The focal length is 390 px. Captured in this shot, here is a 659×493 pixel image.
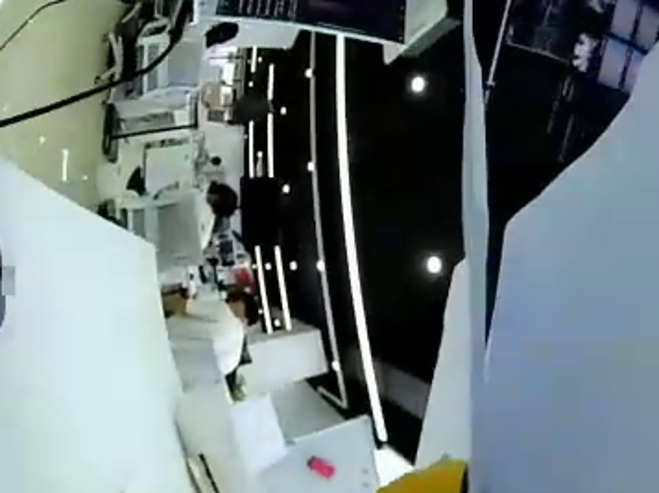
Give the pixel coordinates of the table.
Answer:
(10, 466)

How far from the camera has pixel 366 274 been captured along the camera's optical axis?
175.79 inches

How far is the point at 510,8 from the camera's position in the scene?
414 millimetres

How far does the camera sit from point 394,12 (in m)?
0.395

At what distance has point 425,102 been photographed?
10.651 ft

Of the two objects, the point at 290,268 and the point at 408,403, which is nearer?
the point at 408,403

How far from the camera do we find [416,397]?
3842 millimetres

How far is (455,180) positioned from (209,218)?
1917 millimetres

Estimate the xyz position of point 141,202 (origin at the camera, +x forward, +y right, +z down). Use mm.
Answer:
(2346, -1274, -303)

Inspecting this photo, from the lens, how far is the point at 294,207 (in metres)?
6.461

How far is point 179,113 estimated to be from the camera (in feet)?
11.052

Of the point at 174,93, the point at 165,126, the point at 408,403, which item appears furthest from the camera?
the point at 408,403

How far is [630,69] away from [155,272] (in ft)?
3.986

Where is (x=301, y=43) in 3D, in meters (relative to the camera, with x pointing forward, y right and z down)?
(6.124, -0.736, -3.453)

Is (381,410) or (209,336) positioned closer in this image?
(209,336)

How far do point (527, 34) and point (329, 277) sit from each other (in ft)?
16.690

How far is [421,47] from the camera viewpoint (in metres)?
3.025

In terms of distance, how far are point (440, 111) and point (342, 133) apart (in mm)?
1645
